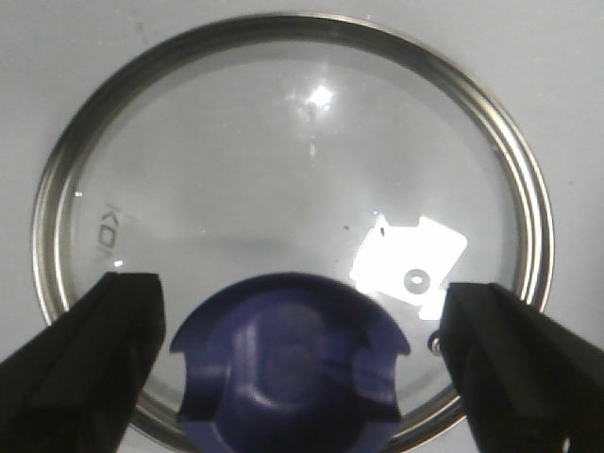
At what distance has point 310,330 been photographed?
0.118 metres

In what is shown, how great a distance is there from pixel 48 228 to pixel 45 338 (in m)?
0.094

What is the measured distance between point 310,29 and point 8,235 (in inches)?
5.08

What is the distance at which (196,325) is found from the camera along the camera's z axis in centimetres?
11.4

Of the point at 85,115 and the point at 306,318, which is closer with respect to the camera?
the point at 306,318

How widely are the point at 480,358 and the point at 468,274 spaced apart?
92mm

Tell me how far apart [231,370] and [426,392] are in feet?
0.349

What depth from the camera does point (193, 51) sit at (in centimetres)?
14.5

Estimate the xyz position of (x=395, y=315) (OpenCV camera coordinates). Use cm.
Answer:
(3.6, 4.3, 18.0)

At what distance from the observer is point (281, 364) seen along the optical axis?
0.122 m

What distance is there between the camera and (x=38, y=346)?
0.261ft

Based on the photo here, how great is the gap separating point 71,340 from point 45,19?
110 mm

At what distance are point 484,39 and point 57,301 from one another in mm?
172

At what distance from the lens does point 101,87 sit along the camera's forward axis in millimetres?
149

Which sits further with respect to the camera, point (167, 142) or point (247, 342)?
point (167, 142)

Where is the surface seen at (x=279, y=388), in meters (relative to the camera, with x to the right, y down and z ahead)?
(-0.006, 0.049, 0.124)

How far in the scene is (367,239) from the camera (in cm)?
16.8

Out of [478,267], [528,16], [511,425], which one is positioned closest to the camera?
[511,425]

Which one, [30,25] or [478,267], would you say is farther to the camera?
[478,267]

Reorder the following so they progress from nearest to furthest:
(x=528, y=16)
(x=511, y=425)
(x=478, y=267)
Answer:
(x=511, y=425)
(x=528, y=16)
(x=478, y=267)

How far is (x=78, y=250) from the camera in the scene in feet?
0.560

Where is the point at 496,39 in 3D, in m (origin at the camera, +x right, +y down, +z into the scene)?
(0.061, -0.052, 0.146)

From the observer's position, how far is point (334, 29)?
0.142 meters
